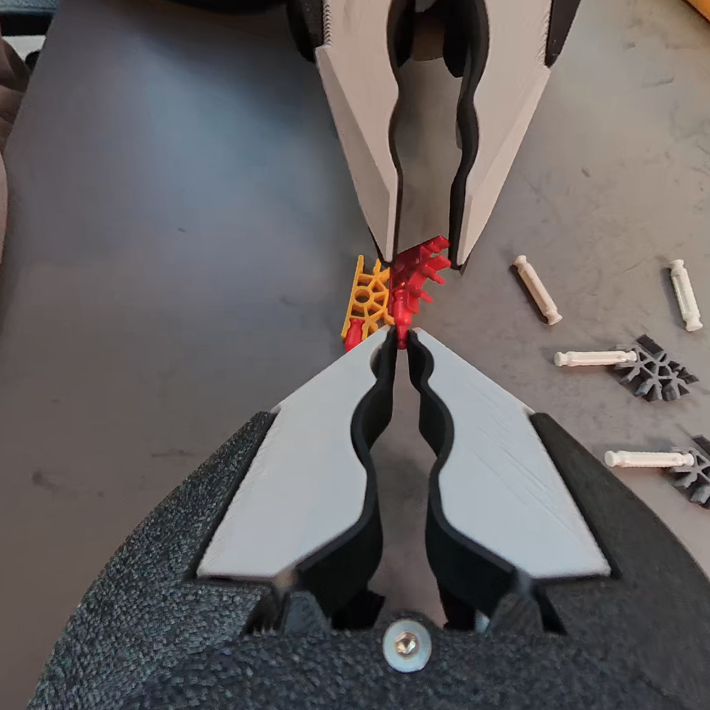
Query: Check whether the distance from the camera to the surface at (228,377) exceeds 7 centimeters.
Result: yep
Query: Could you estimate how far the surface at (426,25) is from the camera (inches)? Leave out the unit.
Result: 6.8
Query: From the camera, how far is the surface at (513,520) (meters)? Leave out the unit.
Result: 0.068
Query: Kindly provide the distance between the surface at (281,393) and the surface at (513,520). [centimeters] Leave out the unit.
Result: 11.3
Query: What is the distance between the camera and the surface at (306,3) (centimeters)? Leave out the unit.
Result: 12.6
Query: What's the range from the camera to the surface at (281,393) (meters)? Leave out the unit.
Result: 0.166
